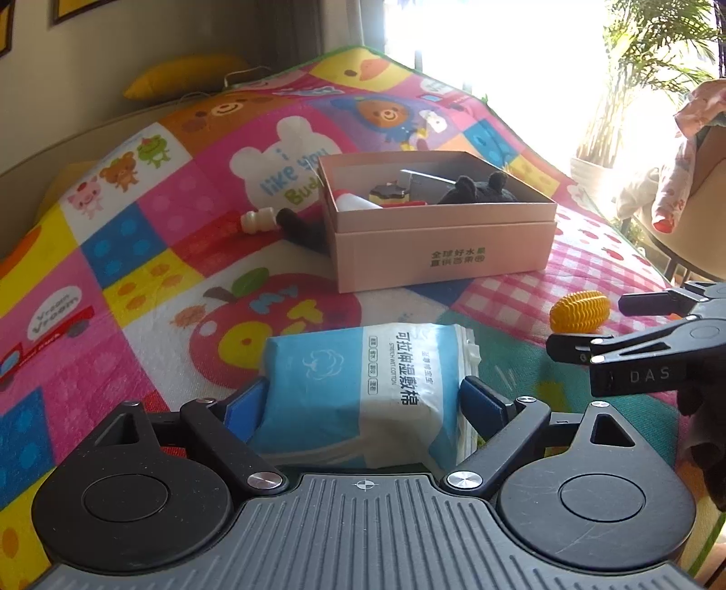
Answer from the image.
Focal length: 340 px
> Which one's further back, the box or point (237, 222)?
Point (237, 222)
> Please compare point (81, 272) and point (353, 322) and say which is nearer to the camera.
Point (353, 322)
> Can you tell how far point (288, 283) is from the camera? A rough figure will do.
283 mm
